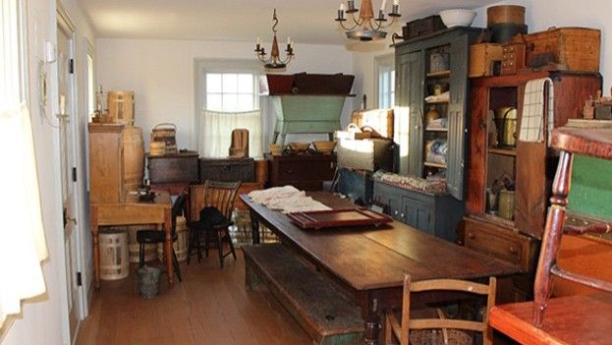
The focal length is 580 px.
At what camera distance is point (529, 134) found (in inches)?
151

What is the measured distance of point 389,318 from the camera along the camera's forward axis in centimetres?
291

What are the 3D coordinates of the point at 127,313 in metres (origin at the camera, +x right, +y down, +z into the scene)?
(-1.46, 1.15, 4.71)

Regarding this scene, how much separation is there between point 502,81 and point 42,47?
124 inches

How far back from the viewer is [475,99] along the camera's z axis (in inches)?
182

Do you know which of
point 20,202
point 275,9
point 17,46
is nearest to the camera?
point 20,202

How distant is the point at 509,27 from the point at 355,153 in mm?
2410

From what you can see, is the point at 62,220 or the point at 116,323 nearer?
the point at 62,220

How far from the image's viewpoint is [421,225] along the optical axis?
5.12 metres

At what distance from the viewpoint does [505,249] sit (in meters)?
4.27

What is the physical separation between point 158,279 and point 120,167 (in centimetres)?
108

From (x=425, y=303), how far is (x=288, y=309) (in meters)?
1.13

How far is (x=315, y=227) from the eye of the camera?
3967 mm

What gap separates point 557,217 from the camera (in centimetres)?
111

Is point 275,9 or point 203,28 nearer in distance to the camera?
point 275,9

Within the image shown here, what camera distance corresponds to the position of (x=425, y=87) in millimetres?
5441

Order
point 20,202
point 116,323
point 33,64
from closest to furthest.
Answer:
point 20,202
point 33,64
point 116,323

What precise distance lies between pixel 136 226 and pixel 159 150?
105 centimetres

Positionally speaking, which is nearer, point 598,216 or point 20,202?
point 20,202

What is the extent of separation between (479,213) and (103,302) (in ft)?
10.7

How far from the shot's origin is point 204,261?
638 cm

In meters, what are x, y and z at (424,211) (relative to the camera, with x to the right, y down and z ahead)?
(1.04, 0.34, 5.04)

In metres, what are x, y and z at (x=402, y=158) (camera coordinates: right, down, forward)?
(0.98, -0.14, 5.86)
